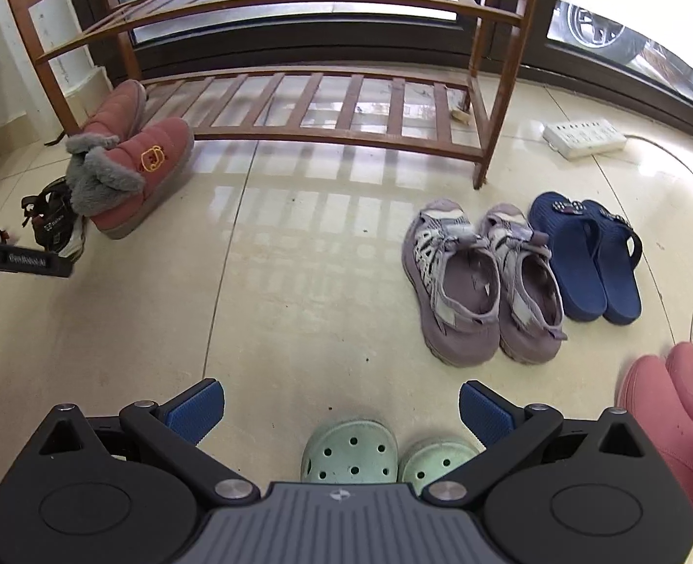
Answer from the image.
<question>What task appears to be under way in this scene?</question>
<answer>Possibly tidying footwear onto a rack.</answer>
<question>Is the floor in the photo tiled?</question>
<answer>Yes, the floor is covered with glossy, light-coloured tiles.</answer>
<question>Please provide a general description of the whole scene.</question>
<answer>A gripper with two jaws faces a shiny tiled floor on which various pairs of footwear are placed, including blue flip-flops, greyish-purple sandals and pale green clogs. A wooden slatted rack stands near dark-framed glass at the back, with fur-trimmed reddish footwear by its left end. A white power strip lies on the floor to the right.</answer>
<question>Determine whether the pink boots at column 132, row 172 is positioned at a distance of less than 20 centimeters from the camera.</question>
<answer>no</answer>
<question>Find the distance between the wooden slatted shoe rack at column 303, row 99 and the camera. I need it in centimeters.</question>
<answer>52.0 centimeters</answer>
